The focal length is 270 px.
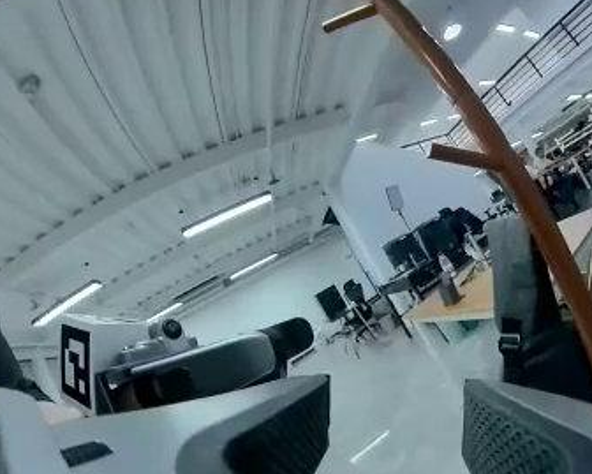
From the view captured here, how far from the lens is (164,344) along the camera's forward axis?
21.5 cm

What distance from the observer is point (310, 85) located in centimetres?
250.1

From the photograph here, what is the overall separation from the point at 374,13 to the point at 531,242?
38.3 centimetres

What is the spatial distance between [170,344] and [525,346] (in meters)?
0.40

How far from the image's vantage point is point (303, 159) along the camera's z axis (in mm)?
3817

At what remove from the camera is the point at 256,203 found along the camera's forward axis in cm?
363.4

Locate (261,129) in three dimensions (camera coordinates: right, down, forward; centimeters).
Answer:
(-39.5, -111.4, 285.4)

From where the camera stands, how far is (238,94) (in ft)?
7.45

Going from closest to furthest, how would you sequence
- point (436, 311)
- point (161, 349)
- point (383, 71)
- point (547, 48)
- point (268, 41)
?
point (161, 349), point (436, 311), point (268, 41), point (383, 71), point (547, 48)

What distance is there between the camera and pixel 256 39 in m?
1.82

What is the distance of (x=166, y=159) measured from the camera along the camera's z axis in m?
2.59

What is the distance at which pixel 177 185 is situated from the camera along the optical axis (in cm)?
286.3

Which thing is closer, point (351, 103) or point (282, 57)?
point (282, 57)

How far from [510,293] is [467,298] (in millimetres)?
981

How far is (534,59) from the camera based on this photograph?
403.3 centimetres

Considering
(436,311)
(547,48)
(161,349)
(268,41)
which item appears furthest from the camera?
(547,48)

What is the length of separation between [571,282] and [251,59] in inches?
93.67

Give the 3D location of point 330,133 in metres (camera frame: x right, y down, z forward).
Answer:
(0.391, -1.355, 3.414)

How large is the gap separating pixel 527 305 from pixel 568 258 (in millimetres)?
81

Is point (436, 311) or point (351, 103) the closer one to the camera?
point (436, 311)

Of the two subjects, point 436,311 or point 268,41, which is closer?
point 436,311

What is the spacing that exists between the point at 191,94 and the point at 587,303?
2502 millimetres

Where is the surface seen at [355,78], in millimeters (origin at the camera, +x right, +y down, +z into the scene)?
(511, -1663, 2562)
